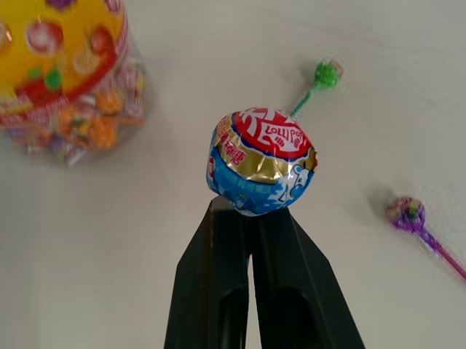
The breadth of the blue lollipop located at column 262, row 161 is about three centimetres.
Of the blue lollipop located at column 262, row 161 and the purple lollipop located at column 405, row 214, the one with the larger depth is the purple lollipop.
